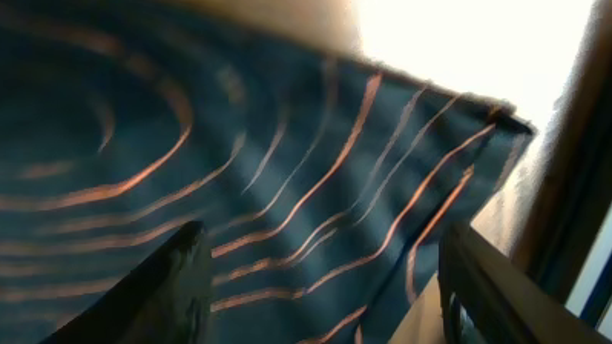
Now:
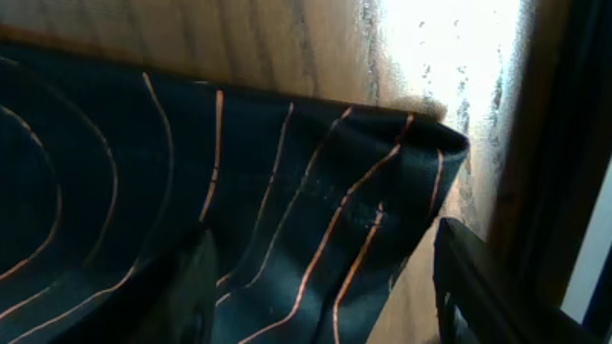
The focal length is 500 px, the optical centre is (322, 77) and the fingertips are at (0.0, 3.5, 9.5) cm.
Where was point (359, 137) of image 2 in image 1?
[462, 117]
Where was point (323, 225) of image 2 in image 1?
[419, 181]
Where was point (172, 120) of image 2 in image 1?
[337, 93]
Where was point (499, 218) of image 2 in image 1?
[542, 195]
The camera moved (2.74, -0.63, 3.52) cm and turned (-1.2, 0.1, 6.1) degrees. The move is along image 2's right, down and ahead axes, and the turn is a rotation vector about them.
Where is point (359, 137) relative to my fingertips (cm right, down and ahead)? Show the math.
In image 1: (462, 117)
Lens distortion: small
With the camera's turn undone = (462, 117) rotated by (1.2, -0.1, -6.1) degrees = (464, 91)
Parallax in x = 464 - 359 = 105 px
Pixels from centre = 464 - 322 = 142 px
Depth = (focal length * move right - pixels from centre * move ahead) / parallax = (500 * 2.74 - 142 * 3.52) / 105 = (1370 - 499.84) / 105 = 870.16 / 105 = 8.3 cm
Right of the camera = (x - centre x) * depth / focal length = (359 - 322) * 8.3 / 500 = 0.6 cm
Down from the camera = (y - centre y) * depth / focal length = (137 - 77) * 8.3 / 500 = 1.0 cm
From the fingertips = (right, down, depth) - fingertips = (0.6, 1.0, 8.3) - (0.0, 3.5, 9.5) = (0.6, -2.5, -1.2) cm
Would the fingertips close on that exact spot? no
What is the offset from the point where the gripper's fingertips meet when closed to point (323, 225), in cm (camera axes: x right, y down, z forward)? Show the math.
In image 1: (419, 181)
Lens distortion: small
With the camera's turn undone = (419, 181) rotated by (1.2, -0.1, -6.1) degrees = (428, 159)
Parallax in x = 428 - 323 = 105 px
Pixels from centre = 428 - 322 = 106 px
Depth = (focal length * move right - pixels from centre * move ahead) / parallax = (500 * 2.74 - 106 * 3.52) / 105 = (1370 - 373.12) / 105 = 996.88 / 105 = 9.5 cm
Right of the camera = (x - centre x) * depth / focal length = (323 - 322) * 9.5 / 500 = 0.0 cm
Down from the camera = (y - centre y) * depth / focal length = (225 - 77) * 9.5 / 500 = 2.8 cm
From the fingertips = (right, down, depth) - fingertips = (0.0, 2.8, 9.5) - (0.0, 3.5, 9.5) = (0.0, -0.7, 0.0) cm
Would the fingertips close on that exact spot? yes
